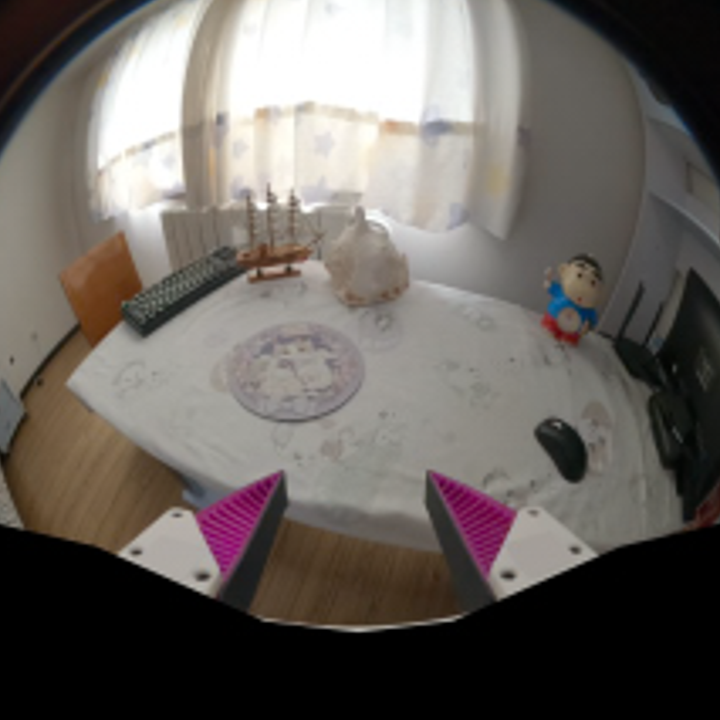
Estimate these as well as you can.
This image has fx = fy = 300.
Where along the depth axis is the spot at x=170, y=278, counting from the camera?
599 mm

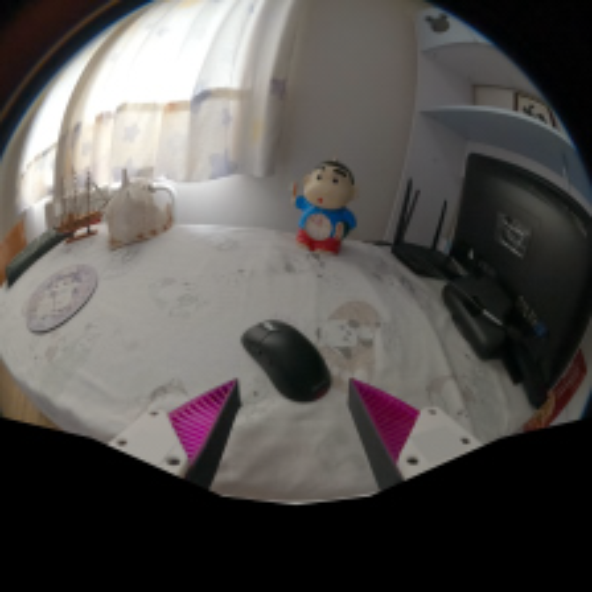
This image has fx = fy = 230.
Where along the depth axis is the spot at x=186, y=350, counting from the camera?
263 mm

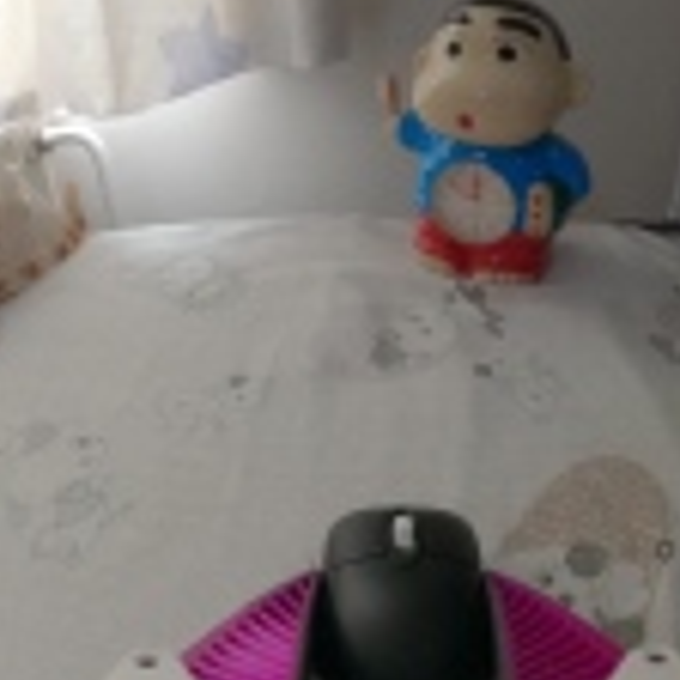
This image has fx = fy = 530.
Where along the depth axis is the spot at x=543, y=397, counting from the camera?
301 mm

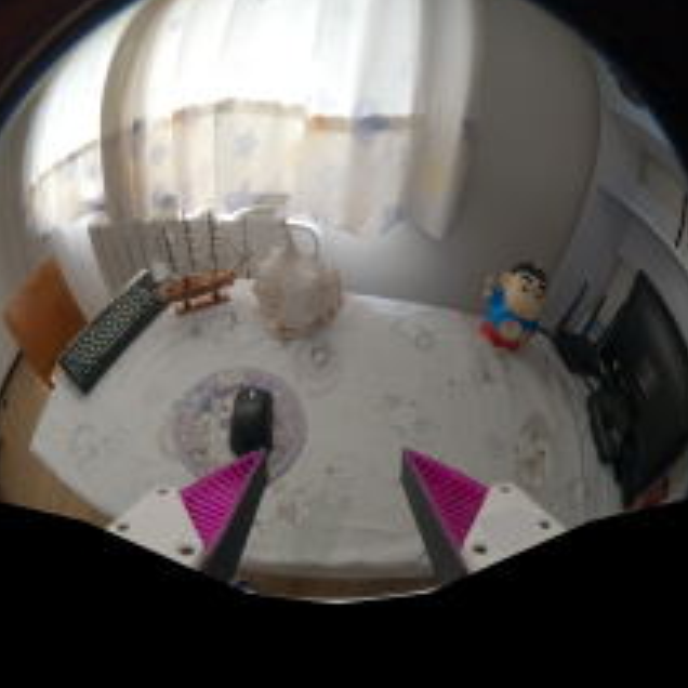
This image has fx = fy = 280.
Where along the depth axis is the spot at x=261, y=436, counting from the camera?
394 mm

